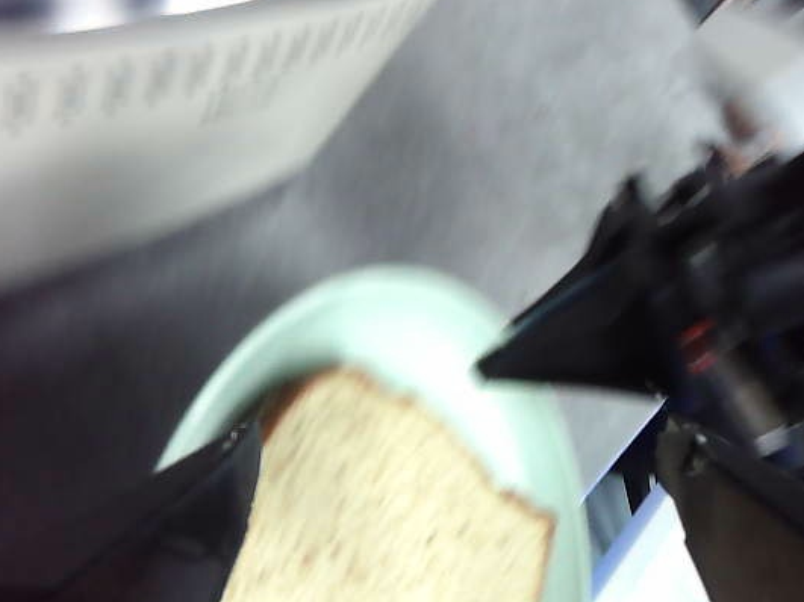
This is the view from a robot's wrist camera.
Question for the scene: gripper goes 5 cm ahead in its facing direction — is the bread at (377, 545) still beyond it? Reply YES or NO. YES
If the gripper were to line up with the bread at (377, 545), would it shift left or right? Confirmed: left.
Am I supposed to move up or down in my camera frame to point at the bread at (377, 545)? Looks like down.
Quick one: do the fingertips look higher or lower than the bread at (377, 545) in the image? In the image, the fingertips appear higher than the bread at (377, 545).
